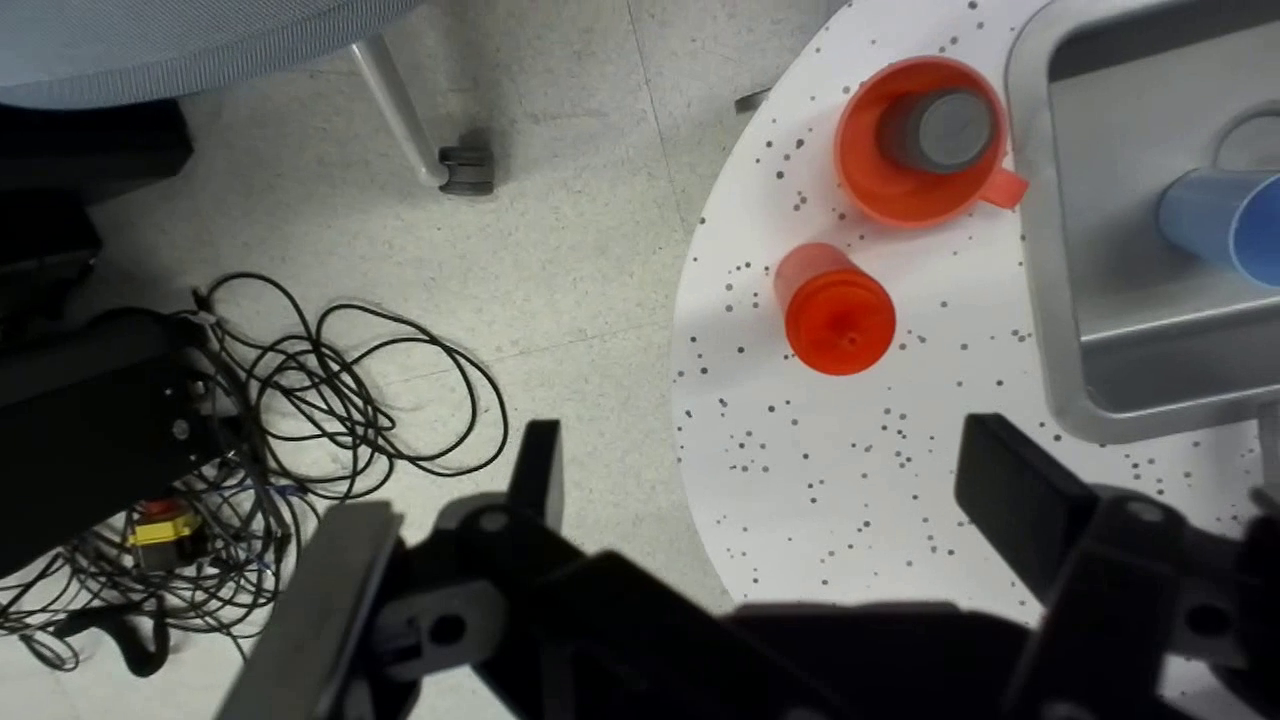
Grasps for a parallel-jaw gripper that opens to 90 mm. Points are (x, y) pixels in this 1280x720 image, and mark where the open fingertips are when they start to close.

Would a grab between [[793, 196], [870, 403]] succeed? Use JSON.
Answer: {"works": true}

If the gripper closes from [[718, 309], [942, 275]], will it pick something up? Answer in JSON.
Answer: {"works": true}

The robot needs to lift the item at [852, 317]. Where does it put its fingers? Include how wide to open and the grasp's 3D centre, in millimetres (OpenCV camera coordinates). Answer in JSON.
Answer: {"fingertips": [[754, 340], [909, 265]], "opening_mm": 52, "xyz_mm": [60, -17, 230]}

